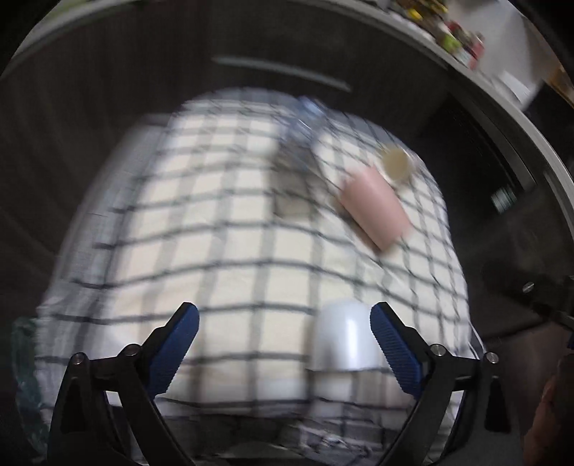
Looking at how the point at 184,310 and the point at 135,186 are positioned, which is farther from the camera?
the point at 135,186

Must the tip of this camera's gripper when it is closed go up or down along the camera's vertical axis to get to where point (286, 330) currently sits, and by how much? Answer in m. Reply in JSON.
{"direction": "down", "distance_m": 0.058}

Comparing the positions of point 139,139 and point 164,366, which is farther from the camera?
point 139,139

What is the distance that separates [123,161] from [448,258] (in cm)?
128.3

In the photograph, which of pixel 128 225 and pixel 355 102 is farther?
pixel 355 102

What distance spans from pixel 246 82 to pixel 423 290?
3.241 ft

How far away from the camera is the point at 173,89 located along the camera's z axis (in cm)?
76.1

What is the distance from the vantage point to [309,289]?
0.820 feet

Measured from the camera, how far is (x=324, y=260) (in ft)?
0.895

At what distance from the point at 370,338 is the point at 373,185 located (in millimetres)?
187

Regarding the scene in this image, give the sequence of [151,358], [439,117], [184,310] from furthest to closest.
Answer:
[439,117] > [184,310] > [151,358]

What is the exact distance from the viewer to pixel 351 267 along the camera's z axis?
275 mm

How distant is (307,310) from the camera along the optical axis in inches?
9.37

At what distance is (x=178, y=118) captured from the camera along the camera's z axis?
339 mm

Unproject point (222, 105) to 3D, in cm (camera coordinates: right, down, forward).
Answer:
(-12.9, -29.0, 38.5)

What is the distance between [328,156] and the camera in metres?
0.369

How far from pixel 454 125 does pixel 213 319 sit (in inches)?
40.25

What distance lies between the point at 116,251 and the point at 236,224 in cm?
15.9

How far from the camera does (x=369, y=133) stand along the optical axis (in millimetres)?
454

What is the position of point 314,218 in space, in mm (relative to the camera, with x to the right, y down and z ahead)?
(41, -34, 299)

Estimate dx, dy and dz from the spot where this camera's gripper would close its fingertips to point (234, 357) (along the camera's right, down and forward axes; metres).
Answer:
(-0.050, 0.080, 0.066)

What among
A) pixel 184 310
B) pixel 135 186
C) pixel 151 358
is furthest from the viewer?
pixel 135 186

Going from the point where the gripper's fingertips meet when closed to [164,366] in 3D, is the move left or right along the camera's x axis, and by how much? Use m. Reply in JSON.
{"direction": "left", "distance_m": 0.047}

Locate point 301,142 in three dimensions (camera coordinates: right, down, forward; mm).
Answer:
(24, -148, 299)

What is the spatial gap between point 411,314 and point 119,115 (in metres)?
1.189

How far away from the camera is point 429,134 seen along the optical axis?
2.504 ft

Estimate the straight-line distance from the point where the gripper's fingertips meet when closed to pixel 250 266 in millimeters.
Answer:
123
